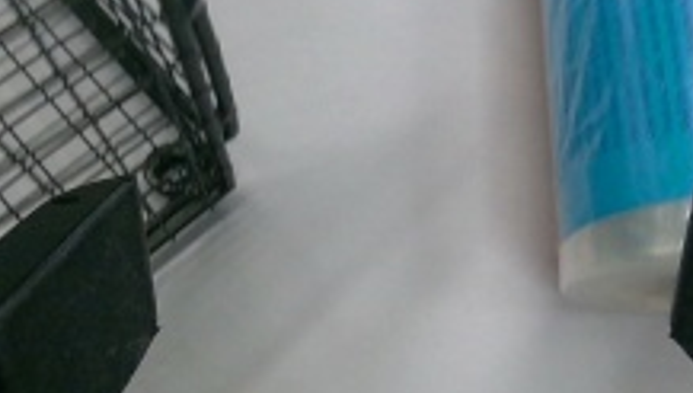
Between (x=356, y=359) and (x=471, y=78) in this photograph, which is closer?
(x=356, y=359)

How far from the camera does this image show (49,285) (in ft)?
0.249

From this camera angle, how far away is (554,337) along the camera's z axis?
18.2cm

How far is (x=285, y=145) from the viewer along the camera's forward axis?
19.6 cm

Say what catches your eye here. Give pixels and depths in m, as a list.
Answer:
- roll [685, 62]: 0.144 m

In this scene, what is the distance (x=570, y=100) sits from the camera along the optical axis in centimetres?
16.3

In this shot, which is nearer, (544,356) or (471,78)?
(544,356)

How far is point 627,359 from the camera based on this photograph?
18.0cm

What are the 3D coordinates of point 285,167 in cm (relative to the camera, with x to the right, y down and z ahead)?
(-1.7, -0.8, 19.4)

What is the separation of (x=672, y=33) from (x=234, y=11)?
0.396 ft

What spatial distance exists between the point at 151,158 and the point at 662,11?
0.429 feet

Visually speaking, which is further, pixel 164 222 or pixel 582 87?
pixel 164 222

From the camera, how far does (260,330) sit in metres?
0.180

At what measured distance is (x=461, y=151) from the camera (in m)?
0.198

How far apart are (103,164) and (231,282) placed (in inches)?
1.87

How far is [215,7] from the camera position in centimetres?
20.9

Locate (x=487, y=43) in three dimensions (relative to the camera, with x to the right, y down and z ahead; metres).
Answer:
(0.042, -0.046, 0.210)

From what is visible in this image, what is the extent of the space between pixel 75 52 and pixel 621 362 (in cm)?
17.2
